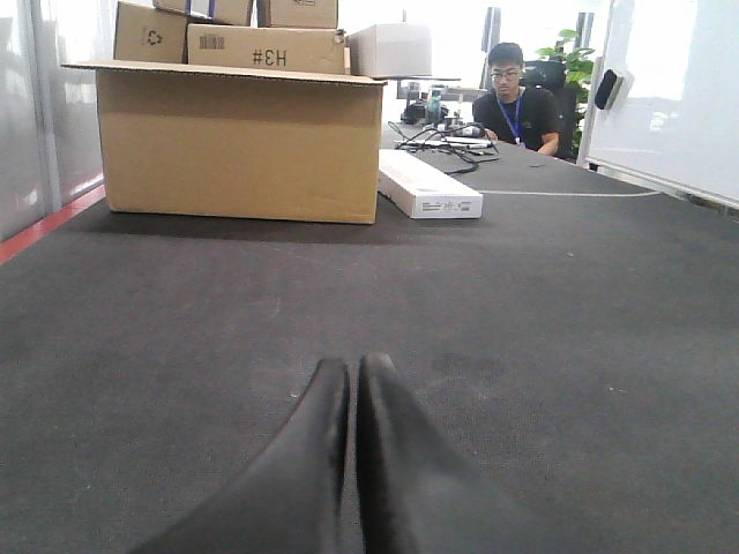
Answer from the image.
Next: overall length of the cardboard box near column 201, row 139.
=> 44.4 cm.
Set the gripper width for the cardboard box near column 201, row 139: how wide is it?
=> 24.8 cm.
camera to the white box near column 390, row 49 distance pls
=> 84.1 cm.
